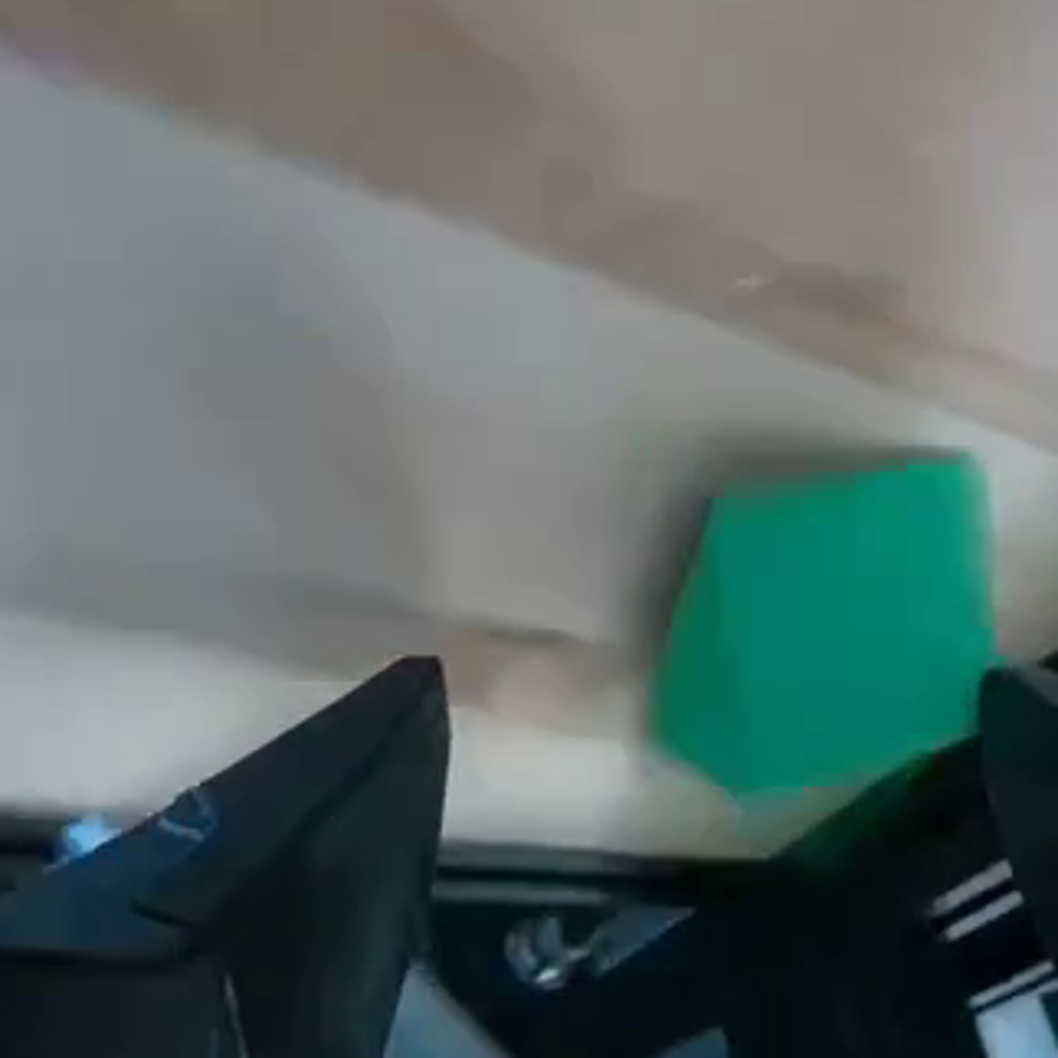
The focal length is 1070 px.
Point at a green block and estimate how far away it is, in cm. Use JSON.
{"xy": [830, 637], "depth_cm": 11.4}
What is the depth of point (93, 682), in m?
0.118
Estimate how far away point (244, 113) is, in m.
0.072
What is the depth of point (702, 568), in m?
0.114
